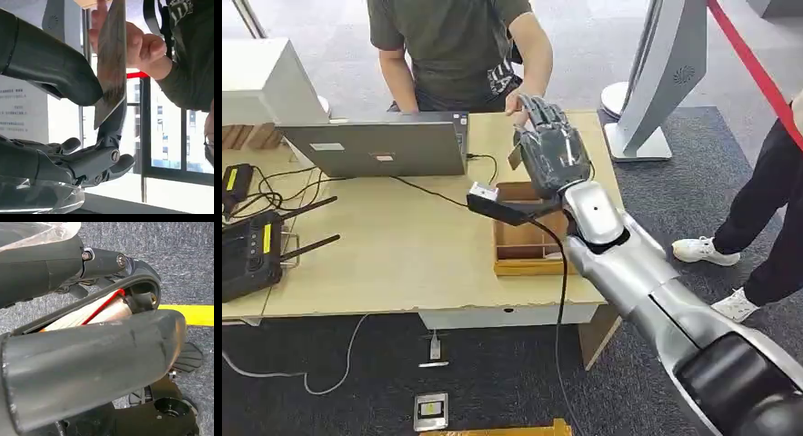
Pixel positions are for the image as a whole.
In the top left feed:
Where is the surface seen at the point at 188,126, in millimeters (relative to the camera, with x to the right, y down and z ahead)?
(1357, 323, 3233)

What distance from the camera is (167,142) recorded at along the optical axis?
3361mm

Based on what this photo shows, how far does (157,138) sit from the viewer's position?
3441mm

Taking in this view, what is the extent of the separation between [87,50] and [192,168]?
264.6 centimetres

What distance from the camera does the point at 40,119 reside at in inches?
123.10

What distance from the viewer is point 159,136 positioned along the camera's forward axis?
342.8 centimetres

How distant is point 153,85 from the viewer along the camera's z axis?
3498mm

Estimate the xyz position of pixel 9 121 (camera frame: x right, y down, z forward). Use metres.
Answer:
(-1.702, 0.252, 3.292)

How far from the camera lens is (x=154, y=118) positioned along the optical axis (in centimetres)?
346.8

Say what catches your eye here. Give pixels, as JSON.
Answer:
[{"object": "card", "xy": [111, 62]}]

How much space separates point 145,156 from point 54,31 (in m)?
2.767

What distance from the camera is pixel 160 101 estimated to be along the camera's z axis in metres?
3.444

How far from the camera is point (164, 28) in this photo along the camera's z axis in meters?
1.127

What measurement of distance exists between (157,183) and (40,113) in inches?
92.56
